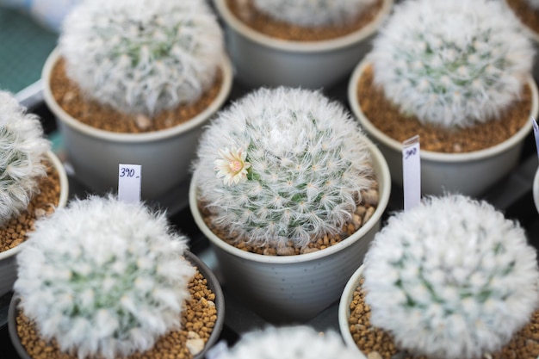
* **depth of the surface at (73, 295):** 45 cm
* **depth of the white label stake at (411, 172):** 53 cm
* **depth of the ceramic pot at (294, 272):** 52 cm
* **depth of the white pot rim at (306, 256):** 51 cm
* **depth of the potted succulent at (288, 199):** 50 cm
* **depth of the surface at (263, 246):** 53 cm
